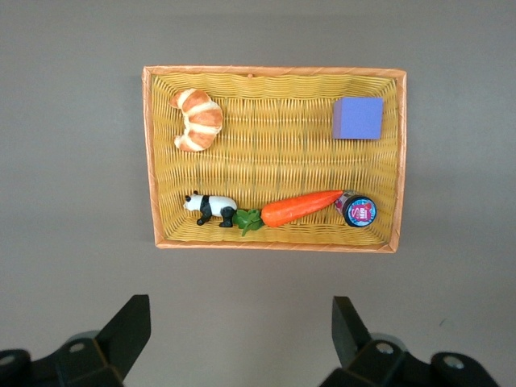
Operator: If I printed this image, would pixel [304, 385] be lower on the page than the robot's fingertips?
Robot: Yes.
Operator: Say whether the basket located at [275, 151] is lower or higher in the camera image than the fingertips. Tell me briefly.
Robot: In the camera image, the basket located at [275, 151] appears higher than the fingertips.
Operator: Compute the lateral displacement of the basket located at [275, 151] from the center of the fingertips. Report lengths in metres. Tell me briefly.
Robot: 0.035 m right, roughly.
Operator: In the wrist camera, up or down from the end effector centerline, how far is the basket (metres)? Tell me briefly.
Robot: Moving 0.108 m up aligns it.
